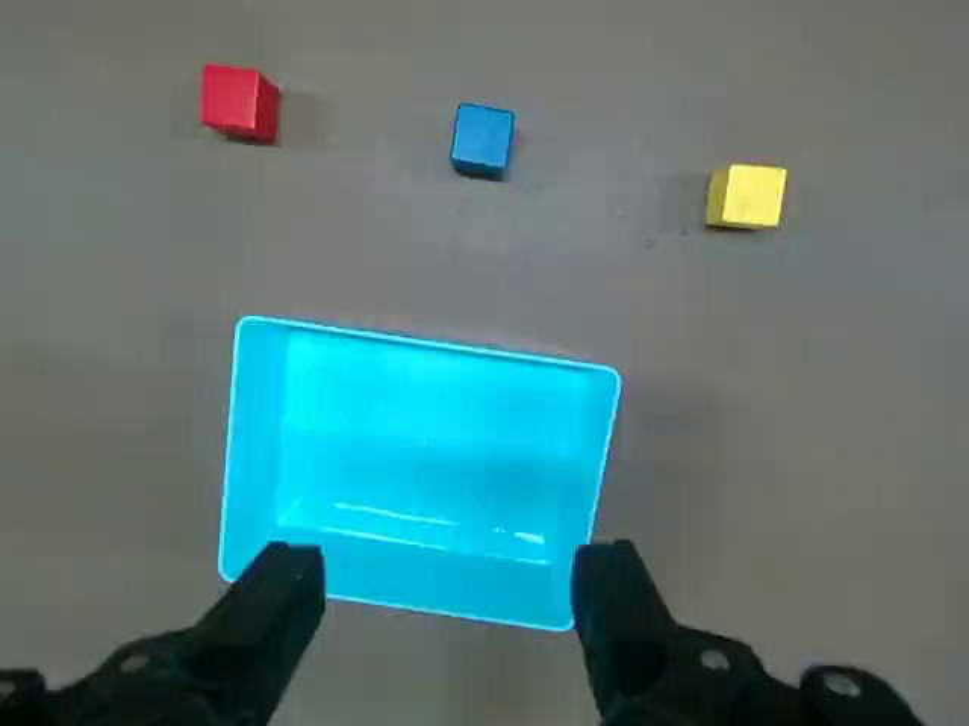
gripper aperture needed for the yellow block @ x=747, y=197? Round it.
Answer: 6 cm
Checking: how far is the yellow block @ x=747, y=197 from the blue block @ x=480, y=138? Round it.
Answer: 23 cm
the red block @ x=239, y=102, width
Round it.
Answer: 6 cm
